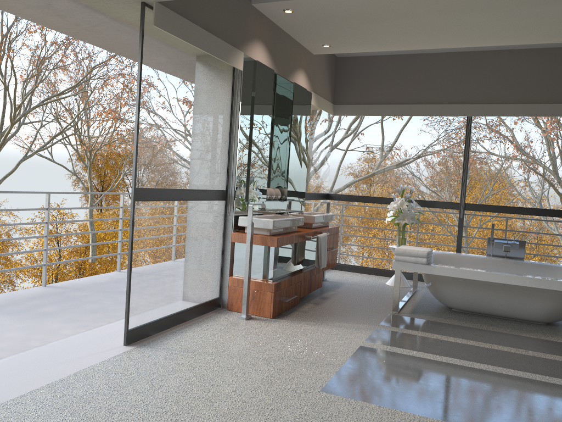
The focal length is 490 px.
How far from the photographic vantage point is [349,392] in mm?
2805

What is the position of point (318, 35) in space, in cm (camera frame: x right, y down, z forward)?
(40, -183, 523)

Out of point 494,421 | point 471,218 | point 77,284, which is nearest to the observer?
point 494,421

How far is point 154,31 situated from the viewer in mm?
7372

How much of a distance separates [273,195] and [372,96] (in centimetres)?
237

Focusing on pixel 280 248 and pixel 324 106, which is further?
pixel 324 106

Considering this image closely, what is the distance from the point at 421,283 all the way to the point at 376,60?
120 inches

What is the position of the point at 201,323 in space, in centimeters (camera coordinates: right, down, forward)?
(-65, 95, 394)

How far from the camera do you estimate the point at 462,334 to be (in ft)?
13.6

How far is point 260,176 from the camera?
15.8 feet

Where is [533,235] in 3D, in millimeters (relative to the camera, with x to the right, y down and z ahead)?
(16151, 1876, 31170)

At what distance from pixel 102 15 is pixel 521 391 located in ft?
12.5

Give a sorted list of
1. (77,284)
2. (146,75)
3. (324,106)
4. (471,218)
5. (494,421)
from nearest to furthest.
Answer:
(494,421) < (146,75) < (77,284) < (324,106) < (471,218)

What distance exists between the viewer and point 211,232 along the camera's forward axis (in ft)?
21.5

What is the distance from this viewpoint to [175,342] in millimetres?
3472

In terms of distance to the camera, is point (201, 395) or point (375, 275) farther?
point (375, 275)

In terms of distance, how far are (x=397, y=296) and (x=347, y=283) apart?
135 centimetres

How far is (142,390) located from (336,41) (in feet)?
13.7

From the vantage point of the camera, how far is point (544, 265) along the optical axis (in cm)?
522

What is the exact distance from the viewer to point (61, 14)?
11.8ft

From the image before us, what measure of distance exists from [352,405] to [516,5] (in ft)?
11.4

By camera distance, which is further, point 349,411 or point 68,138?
point 68,138

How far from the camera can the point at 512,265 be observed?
5.32 m
